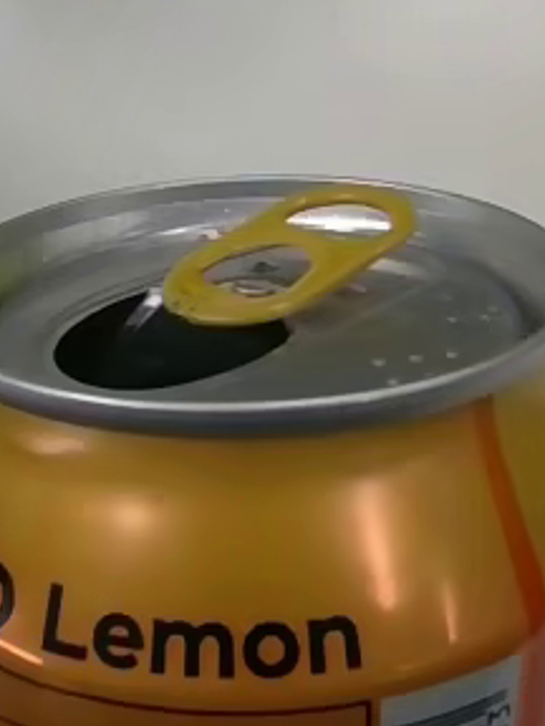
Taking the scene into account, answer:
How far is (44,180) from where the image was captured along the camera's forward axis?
44.1 cm

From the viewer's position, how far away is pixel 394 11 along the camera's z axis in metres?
0.404

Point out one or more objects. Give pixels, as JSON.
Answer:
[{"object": "can", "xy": [261, 586]}]

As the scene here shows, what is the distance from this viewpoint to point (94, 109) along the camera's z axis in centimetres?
44.6

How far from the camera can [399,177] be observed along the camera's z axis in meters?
0.375

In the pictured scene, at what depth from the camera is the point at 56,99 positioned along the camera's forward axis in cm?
45.7

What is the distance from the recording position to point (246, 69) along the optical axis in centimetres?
42.2

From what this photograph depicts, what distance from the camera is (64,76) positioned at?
1.510ft
